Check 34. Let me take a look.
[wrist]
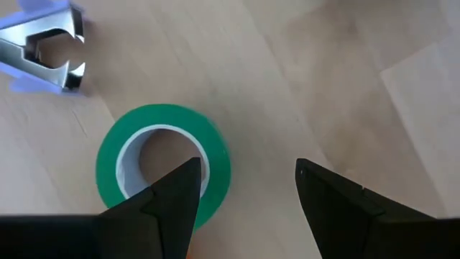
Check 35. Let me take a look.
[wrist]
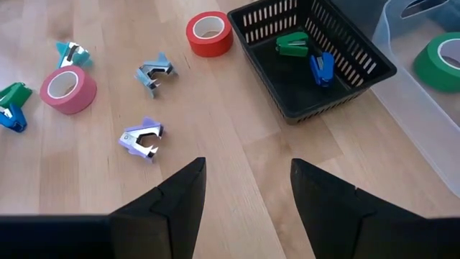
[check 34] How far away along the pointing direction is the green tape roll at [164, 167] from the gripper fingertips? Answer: 1.8 centimeters
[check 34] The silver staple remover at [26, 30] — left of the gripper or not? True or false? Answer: true
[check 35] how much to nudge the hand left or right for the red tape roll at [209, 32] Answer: left by 3.9 centimeters
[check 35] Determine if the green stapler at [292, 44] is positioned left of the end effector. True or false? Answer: false
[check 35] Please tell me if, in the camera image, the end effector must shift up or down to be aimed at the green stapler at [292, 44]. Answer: up
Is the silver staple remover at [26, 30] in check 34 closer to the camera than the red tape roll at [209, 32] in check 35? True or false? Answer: true
